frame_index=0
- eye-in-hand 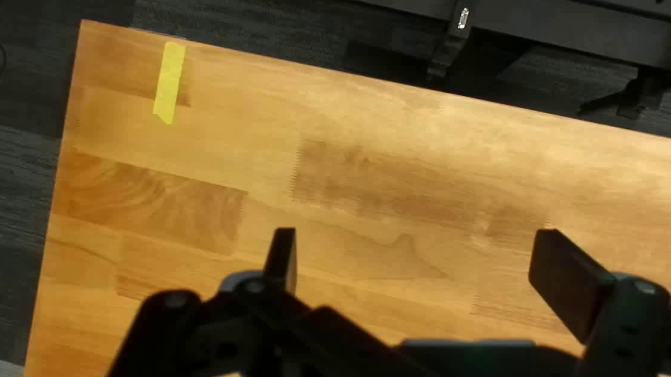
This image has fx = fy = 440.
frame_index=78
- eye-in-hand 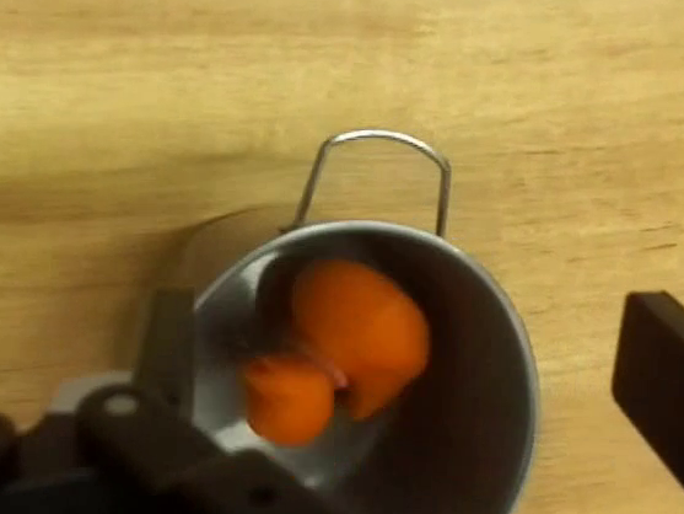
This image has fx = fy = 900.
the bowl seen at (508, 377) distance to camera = 22.4 cm
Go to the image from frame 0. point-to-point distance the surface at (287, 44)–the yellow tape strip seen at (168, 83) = 78.7 cm
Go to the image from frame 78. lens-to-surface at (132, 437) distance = 10.9 cm
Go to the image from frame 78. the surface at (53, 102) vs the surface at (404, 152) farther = the surface at (404, 152)
